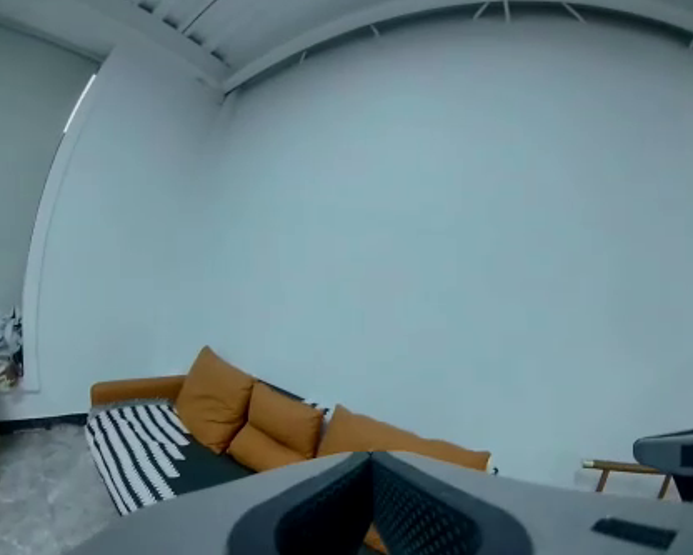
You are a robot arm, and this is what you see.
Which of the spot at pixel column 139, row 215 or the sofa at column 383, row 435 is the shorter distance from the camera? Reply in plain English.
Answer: Between the sofa at column 383, row 435 and the spot at pixel column 139, row 215, the nearer to the camera turns out to be the sofa at column 383, row 435.
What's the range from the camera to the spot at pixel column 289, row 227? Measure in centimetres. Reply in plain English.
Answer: The camera is separated from the spot at pixel column 289, row 227 by 119.5 centimetres.
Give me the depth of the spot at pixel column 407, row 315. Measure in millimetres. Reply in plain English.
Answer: The camera sees the spot at pixel column 407, row 315 at a depth of 831 millimetres.
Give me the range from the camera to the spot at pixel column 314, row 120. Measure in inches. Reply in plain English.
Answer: The z-distance from the camera to the spot at pixel column 314, row 120 is 51.5 inches.
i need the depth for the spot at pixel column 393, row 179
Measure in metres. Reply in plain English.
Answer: The camera is separated from the spot at pixel column 393, row 179 by 0.984 metres.
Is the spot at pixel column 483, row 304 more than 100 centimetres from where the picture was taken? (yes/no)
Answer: no
